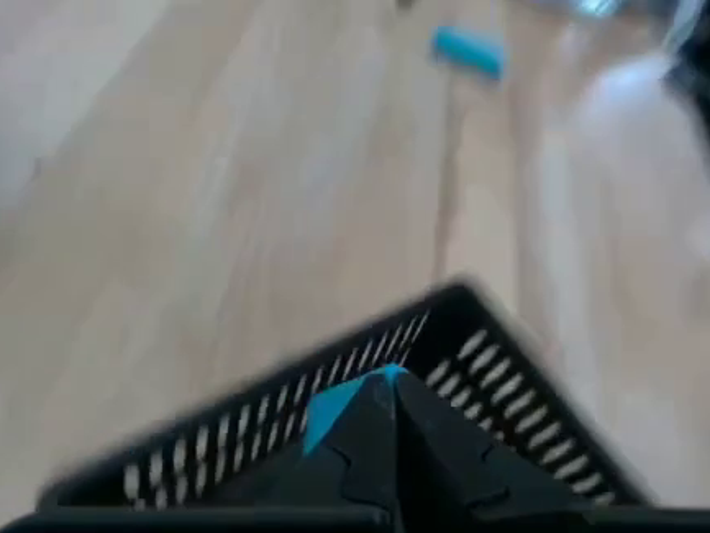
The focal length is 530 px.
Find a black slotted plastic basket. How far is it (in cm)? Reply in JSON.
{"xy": [199, 461], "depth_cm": 16.1}
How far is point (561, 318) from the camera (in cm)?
28.2
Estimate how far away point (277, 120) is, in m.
0.295
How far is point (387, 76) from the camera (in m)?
0.353
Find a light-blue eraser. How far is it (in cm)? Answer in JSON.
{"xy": [458, 43], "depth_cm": 38.3}
